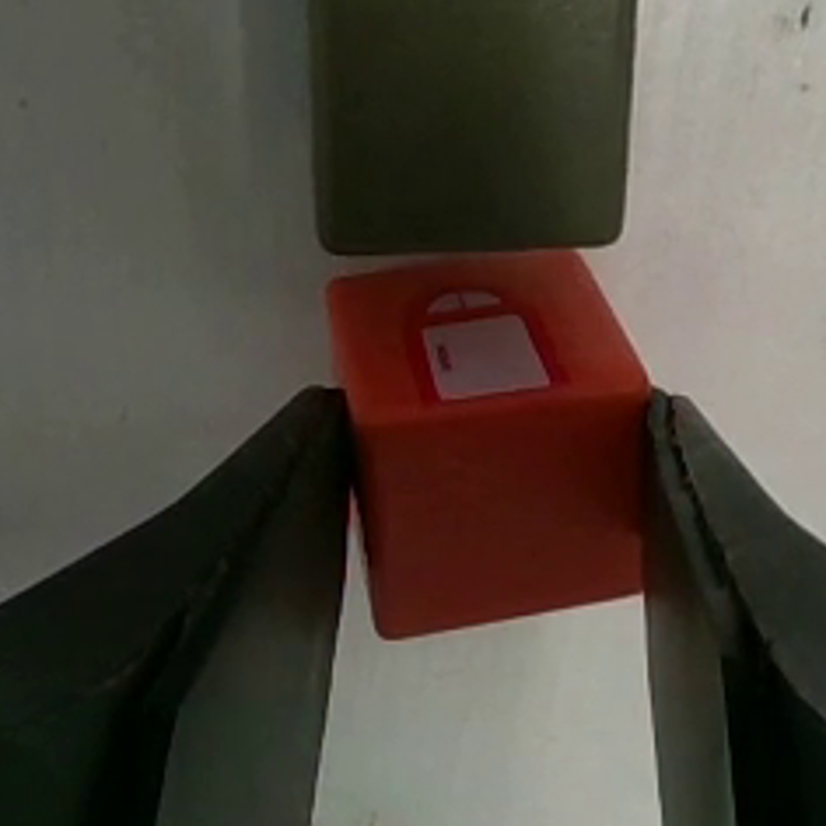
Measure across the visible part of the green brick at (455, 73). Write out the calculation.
Real size ≈ 2.8 cm
Endpoints: (313, 73), (631, 73)
Size in pixels = 631 − 313 = 318 px
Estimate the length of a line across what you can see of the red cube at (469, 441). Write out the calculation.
Real size ≈ 2.7 cm
Endpoints: (358, 458), (641, 417)
Size in pixels = √((641 − 358)² + (458 − 417)²) = 286 px
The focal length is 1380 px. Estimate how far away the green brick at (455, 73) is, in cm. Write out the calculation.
Depth = focal length × real size ÷ size in pixels = 1380 × 2.8 ÷ 318 = 12.2 cm
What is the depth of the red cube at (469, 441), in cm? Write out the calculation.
Depth = focal length × real size ÷ size in pixels = 1380 × 2.7 ÷ 286 = 13.0 cm
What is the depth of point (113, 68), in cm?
14.5
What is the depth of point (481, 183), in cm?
12.7
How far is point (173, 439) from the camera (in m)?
0.165
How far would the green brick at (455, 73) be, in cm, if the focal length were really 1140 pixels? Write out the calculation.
Depth = focal length × real size ÷ size in pixels = 1140 × 2.8 ÷ 318 = 10.0 cm
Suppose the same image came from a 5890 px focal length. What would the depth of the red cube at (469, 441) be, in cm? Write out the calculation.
Depth = focal length × real size ÷ size in pixels = 5890 × 2.7 ÷ 286 = 55.6 cm
